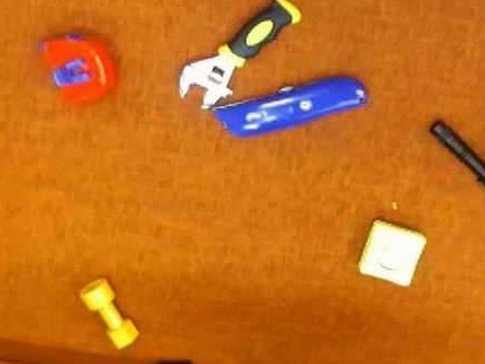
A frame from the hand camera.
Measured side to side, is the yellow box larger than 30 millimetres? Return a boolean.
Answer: True
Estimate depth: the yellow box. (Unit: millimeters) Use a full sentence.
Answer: The distance between the lens and the yellow box is 795 millimetres.
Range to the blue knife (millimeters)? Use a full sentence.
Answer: In camera coordinates, the blue knife has a depth of 749 millimetres.
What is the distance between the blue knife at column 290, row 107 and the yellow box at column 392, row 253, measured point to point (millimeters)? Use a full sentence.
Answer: Taking depth into account, the blue knife and the yellow box are 173 millimetres apart.
